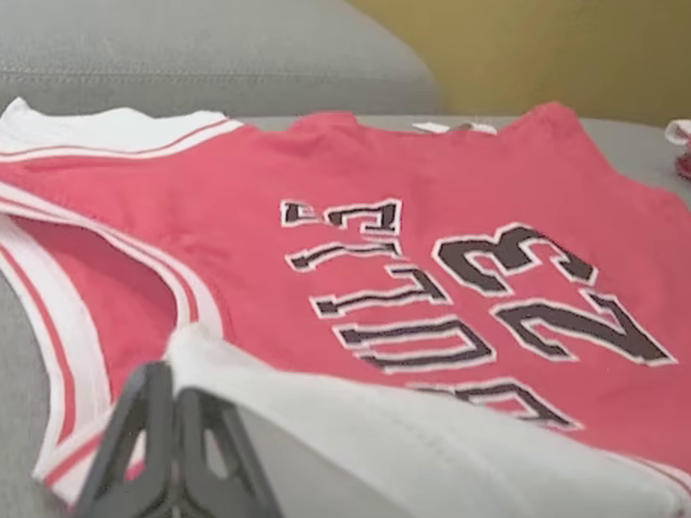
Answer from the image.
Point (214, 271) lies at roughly 0.296 meters from the camera.
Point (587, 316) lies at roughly 0.352 meters from the camera.
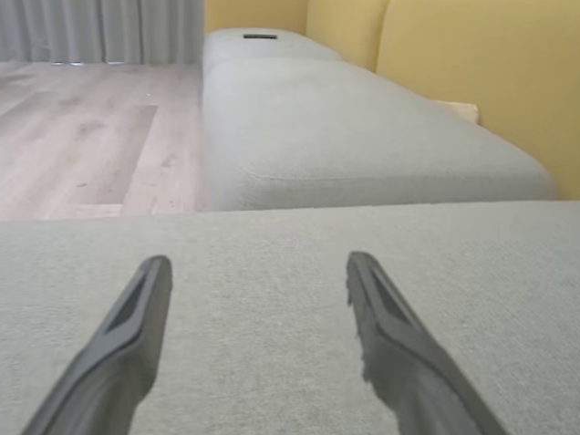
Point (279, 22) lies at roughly 2.742 meters from the camera.
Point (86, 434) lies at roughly 0.063 meters from the camera.
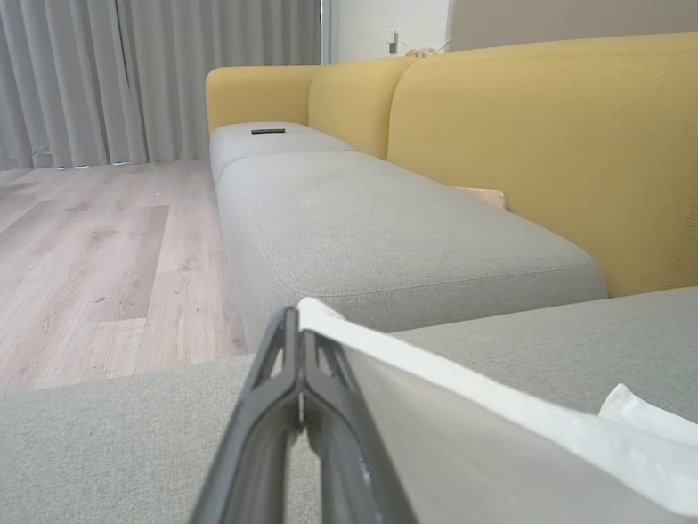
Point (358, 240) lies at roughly 0.710 meters from the camera.
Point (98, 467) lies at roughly 0.257 meters from the camera.
